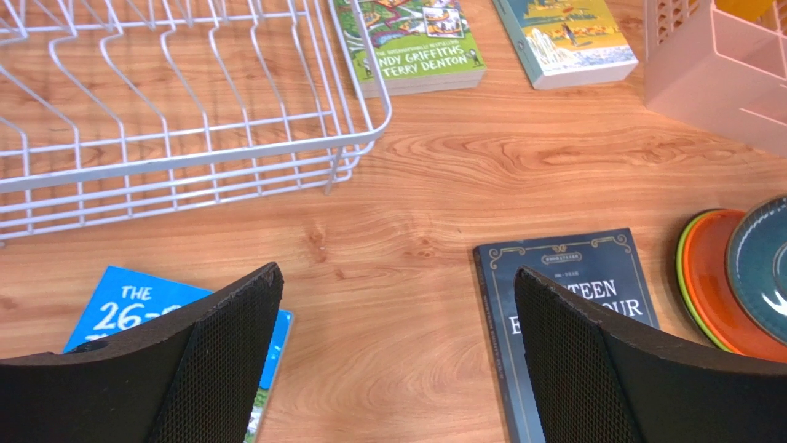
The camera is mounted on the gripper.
In this image, the orange plate @ column 730, row 325 sits on the gripper's right.
Projected onto the approach axis, the distance from the fingertips to the orange plate @ column 730, row 325 comes to 7.6 centimeters.
Along where the gripper points, the separation between its tips and the dark teal-grey plate @ column 758, row 240 is 12.9 centimeters.
